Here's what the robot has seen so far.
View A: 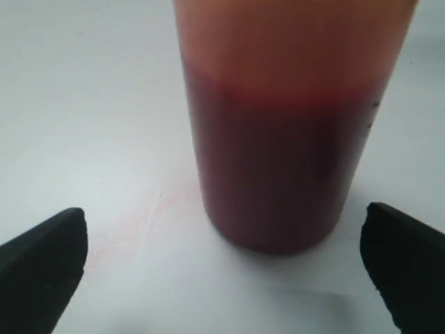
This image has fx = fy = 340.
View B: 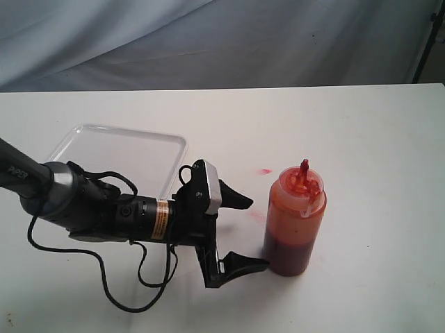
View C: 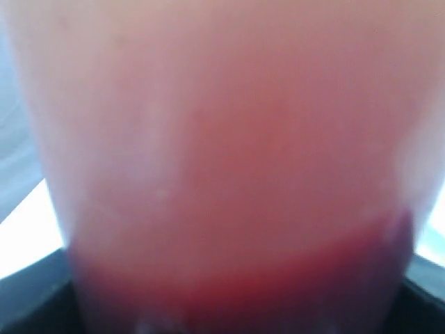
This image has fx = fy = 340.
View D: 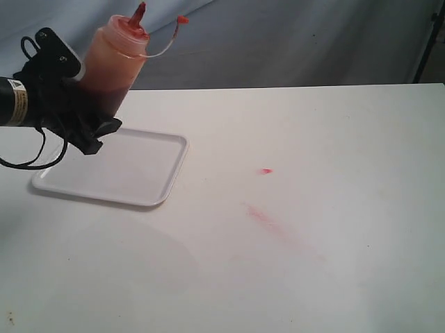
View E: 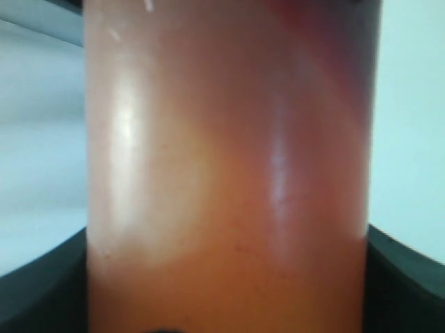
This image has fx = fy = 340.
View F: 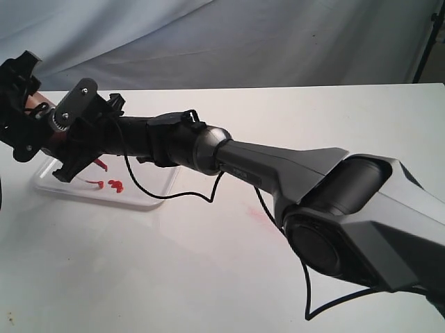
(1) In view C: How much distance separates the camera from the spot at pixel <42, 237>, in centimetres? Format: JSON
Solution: {"value_cm": 37.3}
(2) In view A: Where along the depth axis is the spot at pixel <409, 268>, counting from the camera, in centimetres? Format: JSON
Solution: {"value_cm": 8.6}
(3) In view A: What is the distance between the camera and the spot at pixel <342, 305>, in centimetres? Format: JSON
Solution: {"value_cm": 13.6}
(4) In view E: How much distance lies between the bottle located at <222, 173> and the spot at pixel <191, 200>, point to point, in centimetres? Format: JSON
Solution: {"value_cm": 0.9}
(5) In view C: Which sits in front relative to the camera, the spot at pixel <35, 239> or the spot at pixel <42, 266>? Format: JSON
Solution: {"value": "spot at pixel <42, 266>"}
